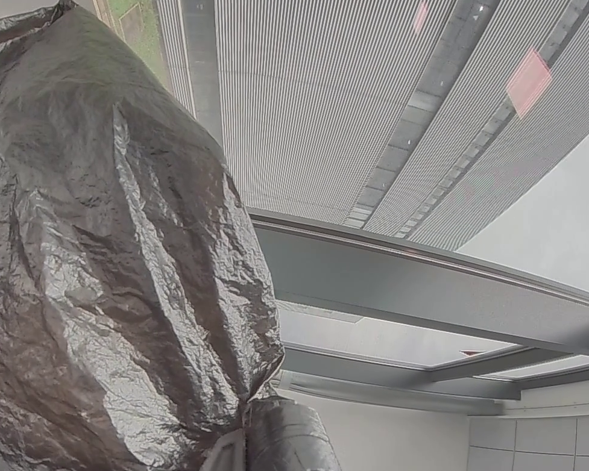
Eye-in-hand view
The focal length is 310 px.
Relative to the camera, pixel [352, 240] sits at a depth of 0.74 m.
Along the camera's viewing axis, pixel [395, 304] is 0.68 m out.
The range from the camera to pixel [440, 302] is 0.70 m.
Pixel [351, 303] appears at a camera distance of 0.67 m.
